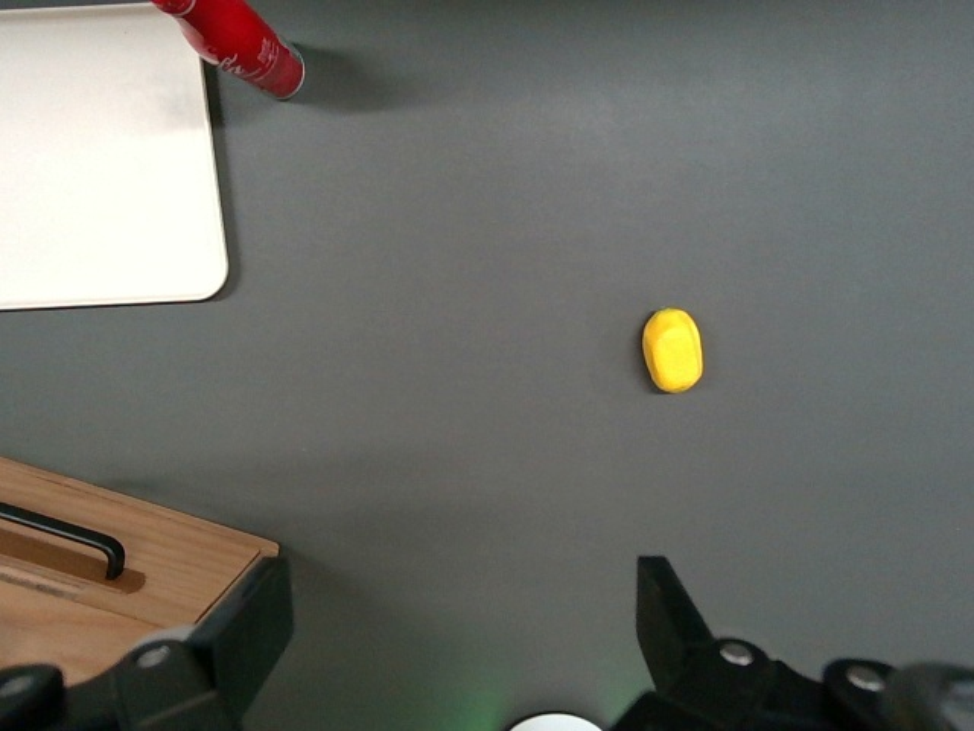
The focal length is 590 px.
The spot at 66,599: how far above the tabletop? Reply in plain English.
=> It's 156 mm up.
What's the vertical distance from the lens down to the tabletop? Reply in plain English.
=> It's 576 mm up.
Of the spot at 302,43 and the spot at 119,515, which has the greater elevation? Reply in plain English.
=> The spot at 119,515 is higher.
